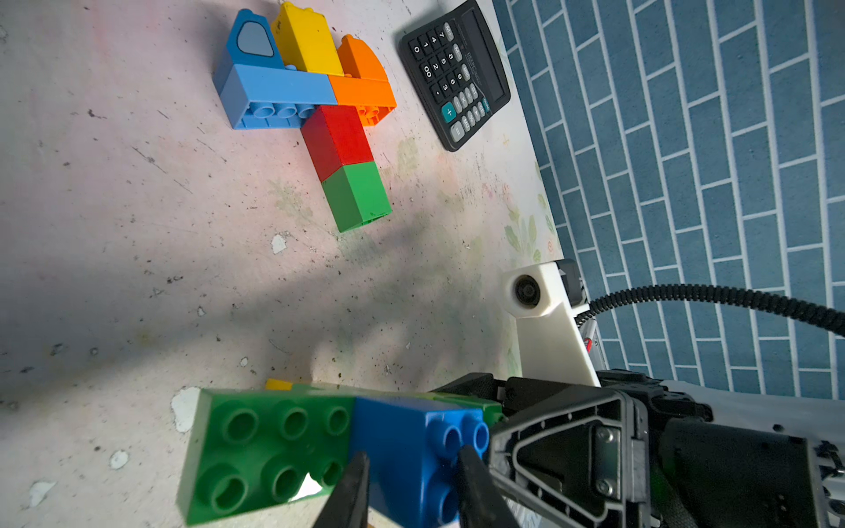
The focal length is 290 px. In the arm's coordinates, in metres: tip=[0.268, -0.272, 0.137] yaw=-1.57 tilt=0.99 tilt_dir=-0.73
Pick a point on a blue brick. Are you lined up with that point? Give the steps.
Blue brick: pixel (402, 438)
Where the gripper would land if lowered straight down: (412, 450)
Error right in the picture ~ -0.005 m
Error up in the picture ~ 0.004 m
Picture right, in the arm's axes = (cos(yaw), sin(yaw)) = (cos(-1.57), sin(-1.57)) = (0.001, -1.000)
Picture up, in the arm's axes = (-sin(yaw), cos(yaw)) = (1.000, 0.001)
Move = error right * picture right + error up * picture up = -0.005 * (0.001, -1.000) + 0.004 * (1.000, 0.001) = (0.004, 0.005) m
New position = tip + move = (0.268, -0.272) + (0.004, 0.005) = (0.272, -0.267) m
Distance to move = sqrt(0.004**2 + 0.005**2) = 0.006 m
Lined up (within 0.02 m)? 0.006 < 0.02, so yes
